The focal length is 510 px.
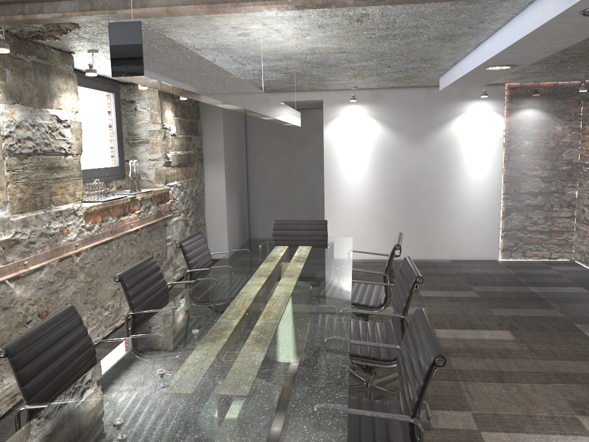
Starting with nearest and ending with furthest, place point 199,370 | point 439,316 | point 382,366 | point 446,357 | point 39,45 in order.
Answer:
point 199,370 < point 382,366 < point 39,45 < point 446,357 < point 439,316

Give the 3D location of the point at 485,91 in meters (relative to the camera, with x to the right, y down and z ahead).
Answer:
(2.21, -1.50, 5.90)

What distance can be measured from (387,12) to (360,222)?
159 inches

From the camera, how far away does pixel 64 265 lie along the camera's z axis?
3.43 m

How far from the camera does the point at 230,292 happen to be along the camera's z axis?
272 cm

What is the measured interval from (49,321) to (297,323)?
986 mm

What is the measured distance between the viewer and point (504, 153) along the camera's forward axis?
6147 mm

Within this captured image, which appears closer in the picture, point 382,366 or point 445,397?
point 382,366

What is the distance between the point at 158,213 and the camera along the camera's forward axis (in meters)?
5.05

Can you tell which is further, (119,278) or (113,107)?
(113,107)

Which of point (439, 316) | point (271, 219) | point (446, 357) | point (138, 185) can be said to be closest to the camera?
point (446, 357)

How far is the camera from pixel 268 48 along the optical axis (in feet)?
11.6

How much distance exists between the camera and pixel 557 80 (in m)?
4.52

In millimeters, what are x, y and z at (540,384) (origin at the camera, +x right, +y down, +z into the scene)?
(1506, 996, 3117)

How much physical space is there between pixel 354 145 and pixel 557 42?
362cm

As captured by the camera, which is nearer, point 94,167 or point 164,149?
point 94,167

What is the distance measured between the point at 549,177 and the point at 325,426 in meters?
4.12

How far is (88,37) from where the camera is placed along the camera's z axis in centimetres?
308

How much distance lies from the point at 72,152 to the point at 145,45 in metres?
2.76

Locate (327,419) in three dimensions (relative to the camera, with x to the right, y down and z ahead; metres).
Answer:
(0.09, 0.56, 1.44)

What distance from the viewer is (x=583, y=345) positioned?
3.69m

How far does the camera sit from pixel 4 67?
2.89m

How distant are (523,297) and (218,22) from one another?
3.77 metres
